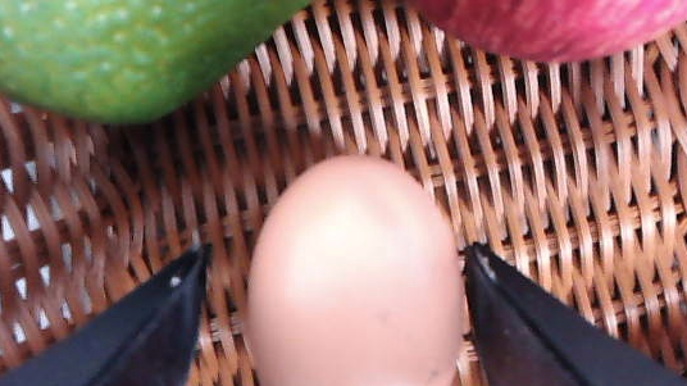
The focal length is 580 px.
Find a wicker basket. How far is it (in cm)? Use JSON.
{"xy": [591, 168], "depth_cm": 14.3}
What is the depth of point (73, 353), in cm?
8.3
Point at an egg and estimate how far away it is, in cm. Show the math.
Location: (355, 312)
Edge pixels: (249, 293), (462, 293)
Size in pixels = 462 - 249 = 213 px
True size ≈ 4.2 cm
Distance = focal length * true size / size in pixels = 580 * 4.2 / 213 = 11.4 cm
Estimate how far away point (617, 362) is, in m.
0.080
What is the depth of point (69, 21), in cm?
8.9
